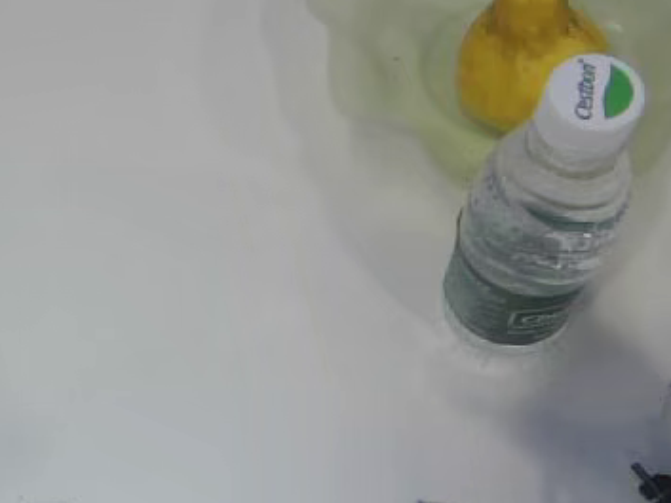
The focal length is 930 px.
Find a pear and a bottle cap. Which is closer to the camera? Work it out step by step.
Pear: at (529, 31), depth ≈ 44.6 cm
Bottle cap: at (592, 103), depth ≈ 30.3 cm
Compare the depths: 30.3 < 44.6
Closer to the camera: bottle cap
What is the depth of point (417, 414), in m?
0.449
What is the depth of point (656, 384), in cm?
44.3
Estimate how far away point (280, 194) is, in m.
0.506
